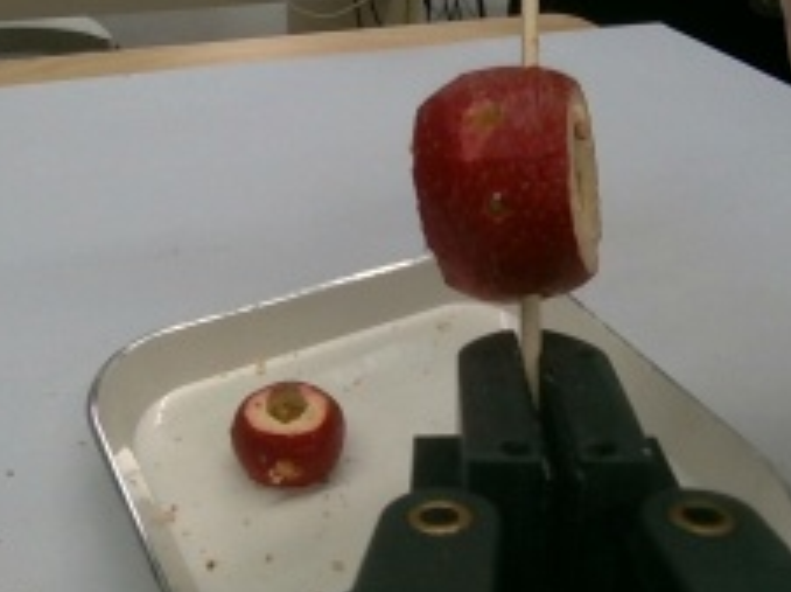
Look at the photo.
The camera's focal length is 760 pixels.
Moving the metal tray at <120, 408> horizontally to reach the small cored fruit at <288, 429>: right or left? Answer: Right
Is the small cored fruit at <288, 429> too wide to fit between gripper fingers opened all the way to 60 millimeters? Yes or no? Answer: No
